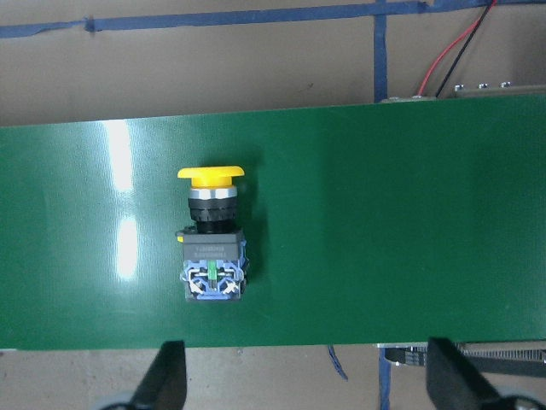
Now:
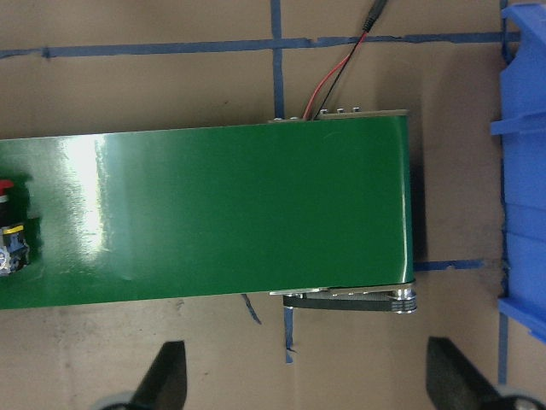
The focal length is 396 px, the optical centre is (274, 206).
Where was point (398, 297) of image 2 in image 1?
out of view
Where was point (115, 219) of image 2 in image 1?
[167, 231]
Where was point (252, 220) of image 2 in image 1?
[356, 239]
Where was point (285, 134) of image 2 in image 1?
[407, 117]
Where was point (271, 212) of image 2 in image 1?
[384, 227]
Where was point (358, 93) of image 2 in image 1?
[489, 72]
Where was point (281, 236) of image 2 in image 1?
[396, 262]
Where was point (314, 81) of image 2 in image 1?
[429, 57]
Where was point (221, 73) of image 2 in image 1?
[306, 47]
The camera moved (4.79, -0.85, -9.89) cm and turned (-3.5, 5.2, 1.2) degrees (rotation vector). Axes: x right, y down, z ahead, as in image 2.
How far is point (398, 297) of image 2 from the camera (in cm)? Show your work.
Same point in image 1: out of view, so can't triangulate
Estimated depth ≈ 35.8 cm
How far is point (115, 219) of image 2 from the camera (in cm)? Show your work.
Same point in image 1: (167, 231)
Lens distortion: small
Corrected for the turn = (167, 231) rotated by (3.5, -5.2, -1.2) degrees = (128, 210)
Parallax in x = 128 - 115 = 13 px
Pixels from centre = 128 - 274 = -146 px
Depth = (focal length * move right - pixels from centre * move ahead) / parallax = (396 * 4.79 - (-146) * (-9.89)) / 13 = (1896.84 - 1443.94) / 13 = 452.9 / 13 = 34.8 cm
